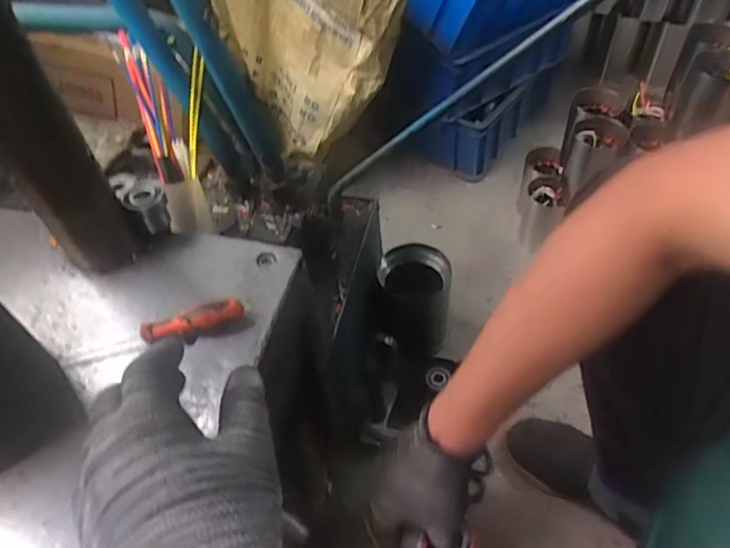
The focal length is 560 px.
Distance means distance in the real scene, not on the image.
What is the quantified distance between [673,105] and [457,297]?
1.684ft

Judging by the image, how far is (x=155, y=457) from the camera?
25.0 cm

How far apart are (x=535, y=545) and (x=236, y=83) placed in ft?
2.315

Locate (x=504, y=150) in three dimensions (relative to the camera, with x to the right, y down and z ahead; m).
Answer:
(0.350, -0.299, 1.395)

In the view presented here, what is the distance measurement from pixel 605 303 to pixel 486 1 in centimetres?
78.8

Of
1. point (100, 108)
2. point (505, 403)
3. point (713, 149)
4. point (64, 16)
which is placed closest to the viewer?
point (713, 149)

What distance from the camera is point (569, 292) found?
415 millimetres

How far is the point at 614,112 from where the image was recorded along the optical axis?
108.0 centimetres

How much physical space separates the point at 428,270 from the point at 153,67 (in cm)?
50.6

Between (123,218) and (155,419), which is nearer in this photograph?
(155,419)

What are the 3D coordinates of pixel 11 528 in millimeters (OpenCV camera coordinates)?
(-242, 177, 394)

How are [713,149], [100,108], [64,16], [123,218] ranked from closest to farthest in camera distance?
[713,149] < [123,218] < [64,16] < [100,108]

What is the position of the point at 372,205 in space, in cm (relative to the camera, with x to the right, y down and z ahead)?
(1.5, -10.1, 87.7)

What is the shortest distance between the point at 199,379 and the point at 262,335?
62 millimetres

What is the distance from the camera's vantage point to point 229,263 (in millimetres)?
546

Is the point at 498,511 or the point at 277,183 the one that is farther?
the point at 498,511

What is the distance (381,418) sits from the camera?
2.827 ft

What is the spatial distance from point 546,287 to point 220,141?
439mm

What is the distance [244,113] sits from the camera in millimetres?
632

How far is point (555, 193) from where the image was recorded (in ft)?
3.587

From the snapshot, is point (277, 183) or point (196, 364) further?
point (277, 183)

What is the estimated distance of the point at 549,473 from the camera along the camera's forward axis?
815 millimetres

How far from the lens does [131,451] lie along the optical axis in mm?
252
